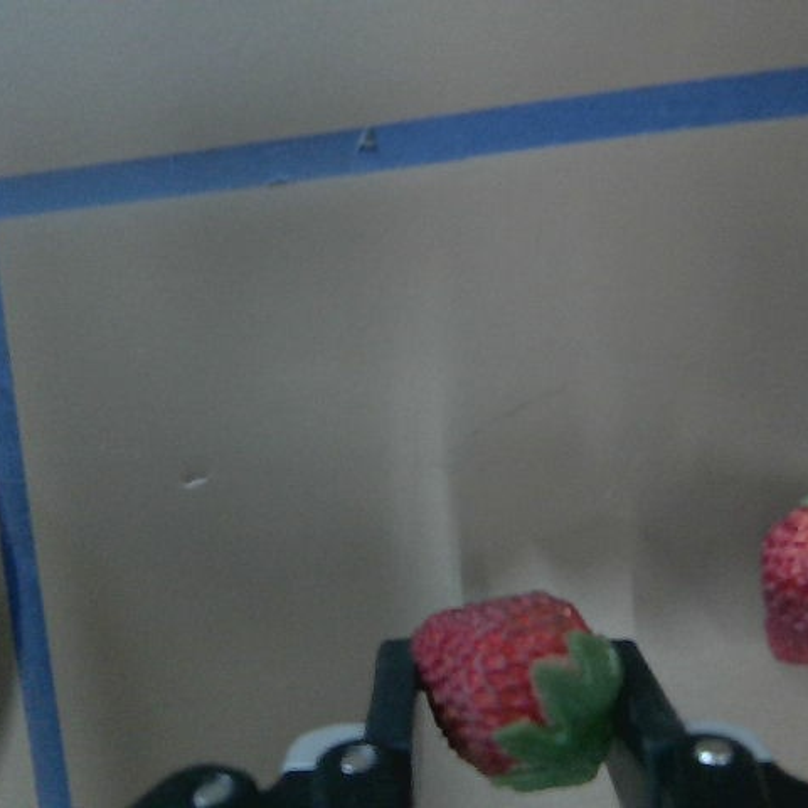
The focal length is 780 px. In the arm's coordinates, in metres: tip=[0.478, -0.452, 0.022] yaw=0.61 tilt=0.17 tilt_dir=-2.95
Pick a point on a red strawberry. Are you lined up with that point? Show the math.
Red strawberry: pixel (520, 682)
Where the gripper would land: (509, 687)
Gap right in the picture ≈ 0.005 m
Gap up in the picture ≈ 0.014 m
Picture right, in the arm's axes = (cos(yaw), sin(yaw)) = (cos(0.61), sin(0.61)) = (0.820, 0.573)
Picture up, in the arm's axes = (-sin(yaw), cos(yaw)) = (-0.573, 0.820)
Move = gap right × picture right + gap up × picture up = 0.005 × (0.820, 0.573) + 0.014 × (-0.573, 0.820) = (-0.004, 0.014) m
Goal = tip + move = (0.478, -0.452) + (-0.004, 0.014) = (0.474, -0.438) m
Distance to move = √((-0.004)² + 0.014²) = 0.015 m
Lined up (within 0.02 m)? 0.015 < 0.02, so yes
